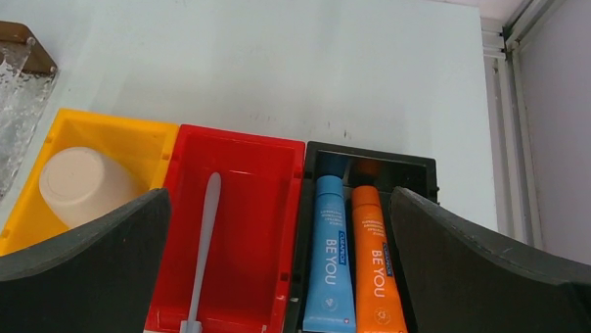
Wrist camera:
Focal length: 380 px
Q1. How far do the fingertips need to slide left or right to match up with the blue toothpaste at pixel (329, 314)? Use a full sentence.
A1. The side offset from the fingertips to the blue toothpaste at pixel (329, 314) works out to 4.1 cm to the right.

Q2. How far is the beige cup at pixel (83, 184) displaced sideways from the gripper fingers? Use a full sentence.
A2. The lateral offset of the beige cup at pixel (83, 184) from the gripper fingertips is 15.9 cm to the left.

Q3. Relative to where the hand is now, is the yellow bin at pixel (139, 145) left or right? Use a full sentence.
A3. To center on the yellow bin at pixel (139, 145), the arm must translate left.

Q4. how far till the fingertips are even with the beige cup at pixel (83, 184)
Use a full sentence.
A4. The fingertips would draw even with the beige cup at pixel (83, 184) after a forward move of 9.2 cm.

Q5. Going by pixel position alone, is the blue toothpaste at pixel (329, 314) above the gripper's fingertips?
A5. No.

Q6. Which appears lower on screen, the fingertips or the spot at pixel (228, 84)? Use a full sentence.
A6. In the image, the fingertips appear lower than the spot at pixel (228, 84).

